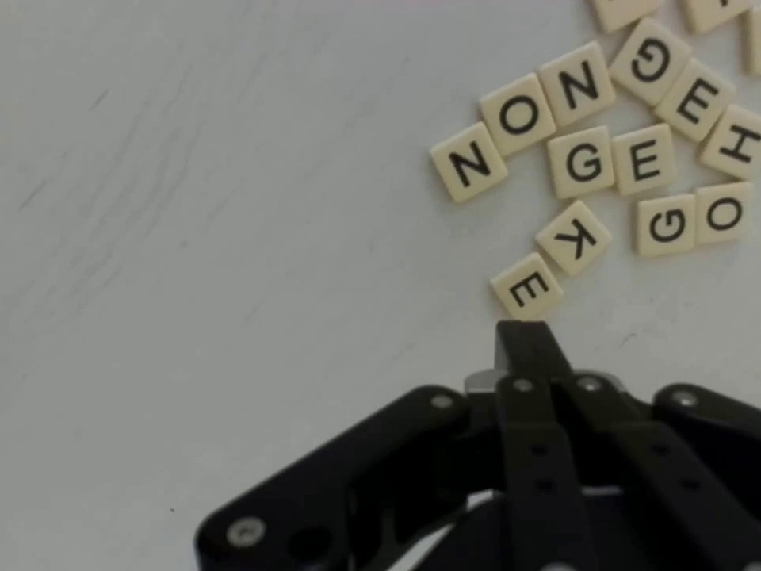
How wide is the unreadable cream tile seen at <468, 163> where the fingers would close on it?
1.9 cm.
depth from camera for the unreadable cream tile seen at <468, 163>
17.9 cm.
